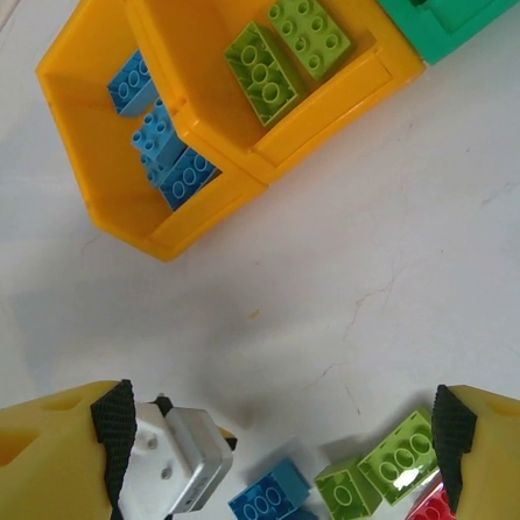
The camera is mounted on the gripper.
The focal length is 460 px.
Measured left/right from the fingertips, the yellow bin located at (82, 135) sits 6.2 inches to the left.
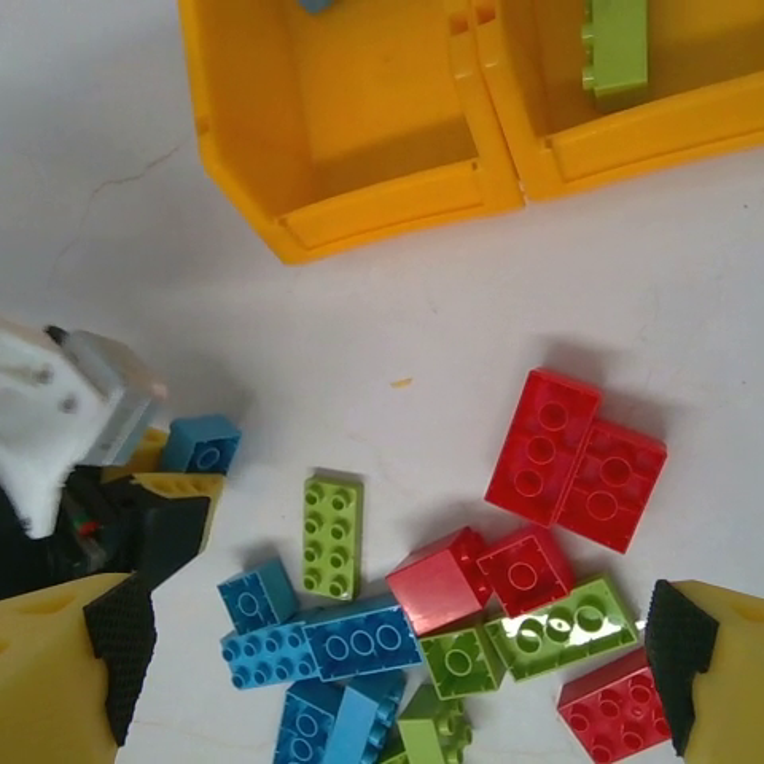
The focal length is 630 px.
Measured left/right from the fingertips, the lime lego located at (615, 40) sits 3.2 inches to the right.
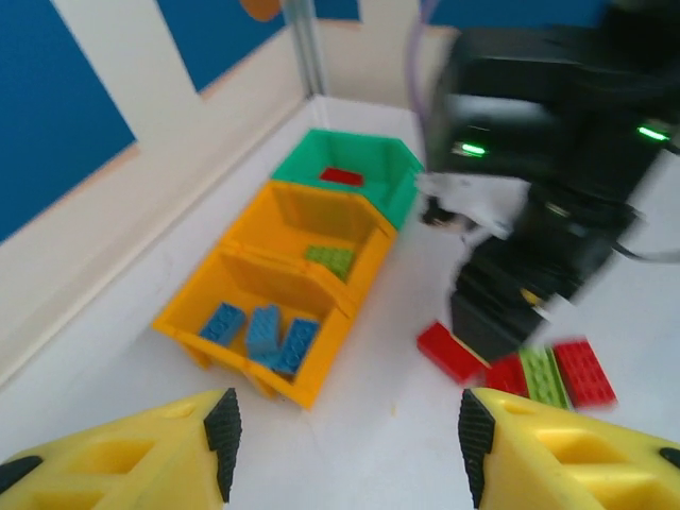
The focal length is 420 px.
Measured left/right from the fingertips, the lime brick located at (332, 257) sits 0.6 inches to the left.
